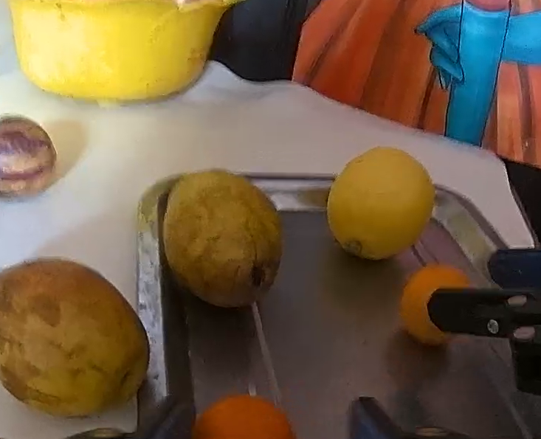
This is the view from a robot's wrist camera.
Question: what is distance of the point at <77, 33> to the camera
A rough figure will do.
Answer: The camera is 37 centimeters from the point at <77, 33>.

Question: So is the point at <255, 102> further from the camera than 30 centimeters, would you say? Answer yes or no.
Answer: yes

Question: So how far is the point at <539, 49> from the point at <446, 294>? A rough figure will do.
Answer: Close to 67 centimeters.

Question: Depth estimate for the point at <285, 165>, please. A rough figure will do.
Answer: Roughly 39 centimeters.

